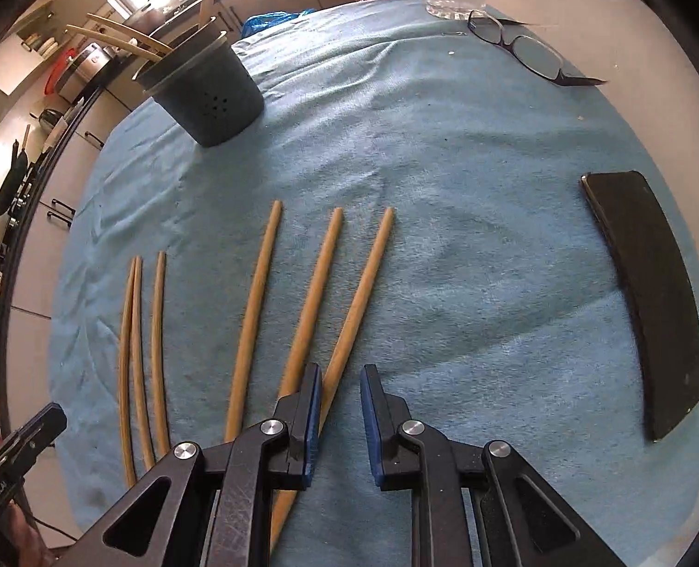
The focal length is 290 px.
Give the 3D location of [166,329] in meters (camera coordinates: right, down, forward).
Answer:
(-0.125, 0.030, 0.164)

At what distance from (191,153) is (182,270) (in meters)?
0.13

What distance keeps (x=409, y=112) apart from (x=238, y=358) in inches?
7.49

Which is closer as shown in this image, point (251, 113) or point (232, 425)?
point (232, 425)

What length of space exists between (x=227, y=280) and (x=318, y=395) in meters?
0.10

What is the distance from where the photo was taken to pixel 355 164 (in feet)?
0.54

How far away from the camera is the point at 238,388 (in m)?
0.13

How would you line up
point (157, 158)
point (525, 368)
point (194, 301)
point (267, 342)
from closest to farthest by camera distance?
point (525, 368), point (267, 342), point (194, 301), point (157, 158)

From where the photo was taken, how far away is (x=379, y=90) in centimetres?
18.2

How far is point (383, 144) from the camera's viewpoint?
0.539ft

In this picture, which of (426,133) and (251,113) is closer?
(426,133)

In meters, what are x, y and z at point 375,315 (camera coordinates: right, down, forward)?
(0.013, 0.015, 0.134)

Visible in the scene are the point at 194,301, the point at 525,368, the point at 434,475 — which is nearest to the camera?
the point at 434,475

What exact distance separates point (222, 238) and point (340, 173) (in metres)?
0.09

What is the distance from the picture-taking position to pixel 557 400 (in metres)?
0.10

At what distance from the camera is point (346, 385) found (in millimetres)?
127

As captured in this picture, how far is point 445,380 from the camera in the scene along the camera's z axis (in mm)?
117

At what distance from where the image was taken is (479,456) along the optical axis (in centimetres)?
6.7

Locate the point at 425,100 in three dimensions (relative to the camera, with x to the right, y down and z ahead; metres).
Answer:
(0.056, -0.133, 0.169)

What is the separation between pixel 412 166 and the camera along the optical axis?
0.15 m

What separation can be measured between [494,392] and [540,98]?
0.22 metres

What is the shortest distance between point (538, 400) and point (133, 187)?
15.29 inches

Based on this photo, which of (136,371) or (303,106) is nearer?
(136,371)
